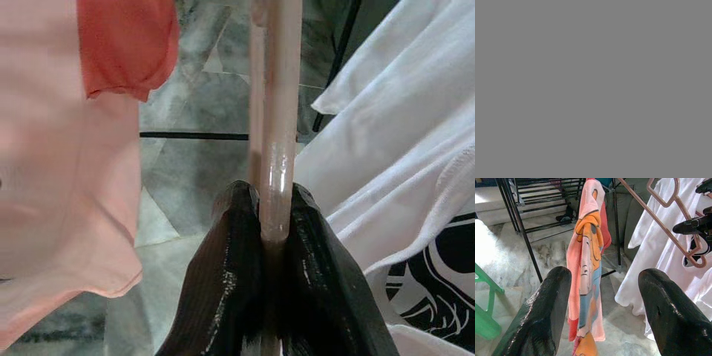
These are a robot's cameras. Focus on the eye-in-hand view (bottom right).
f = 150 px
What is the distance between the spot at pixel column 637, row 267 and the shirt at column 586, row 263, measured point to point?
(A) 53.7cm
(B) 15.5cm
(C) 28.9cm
(A)

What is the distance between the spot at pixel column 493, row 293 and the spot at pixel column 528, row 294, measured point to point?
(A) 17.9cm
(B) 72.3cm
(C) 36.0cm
(A)

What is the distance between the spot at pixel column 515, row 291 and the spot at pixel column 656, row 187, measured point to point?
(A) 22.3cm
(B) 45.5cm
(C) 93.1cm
(C)

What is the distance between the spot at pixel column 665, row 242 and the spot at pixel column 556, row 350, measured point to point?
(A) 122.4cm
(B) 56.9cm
(B)

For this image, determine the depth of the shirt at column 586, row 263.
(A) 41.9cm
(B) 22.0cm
(B)

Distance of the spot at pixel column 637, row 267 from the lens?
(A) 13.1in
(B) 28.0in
(B)

